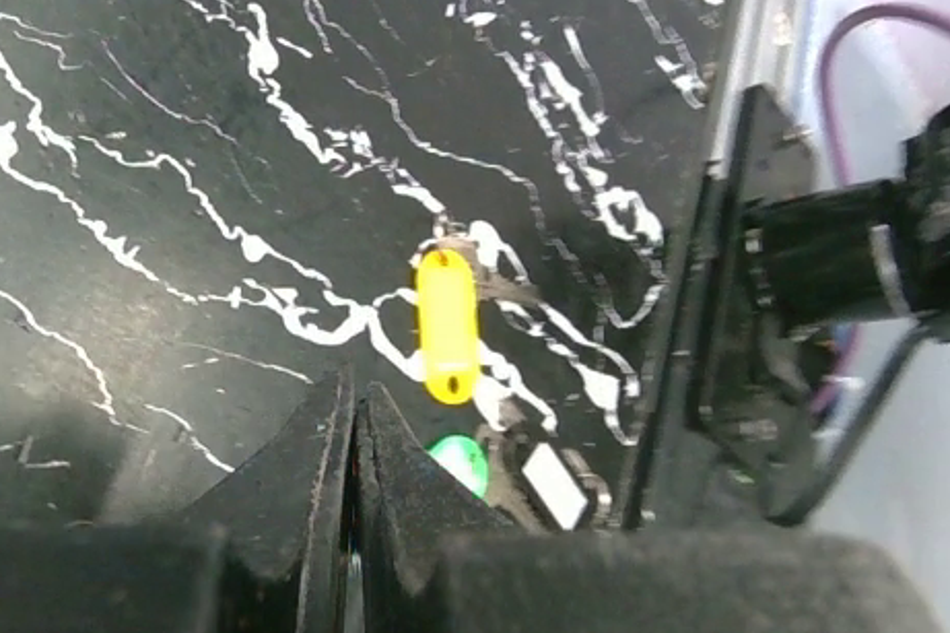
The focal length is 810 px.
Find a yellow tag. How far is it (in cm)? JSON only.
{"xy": [444, 283], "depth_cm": 25.4}
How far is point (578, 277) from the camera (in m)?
0.31
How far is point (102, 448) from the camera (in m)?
0.18
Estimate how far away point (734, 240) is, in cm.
37.3
